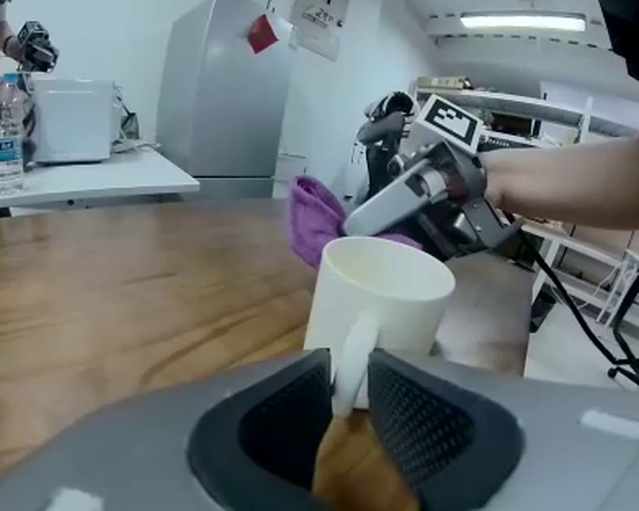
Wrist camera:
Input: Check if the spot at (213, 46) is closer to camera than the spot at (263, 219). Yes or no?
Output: No
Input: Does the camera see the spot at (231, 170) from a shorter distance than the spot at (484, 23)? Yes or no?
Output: Yes
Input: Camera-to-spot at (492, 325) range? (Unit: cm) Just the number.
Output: 26.1
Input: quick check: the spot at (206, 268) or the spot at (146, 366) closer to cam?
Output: spot at (146, 366)
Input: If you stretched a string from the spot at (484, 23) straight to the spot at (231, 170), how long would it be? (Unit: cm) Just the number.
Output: 285.4
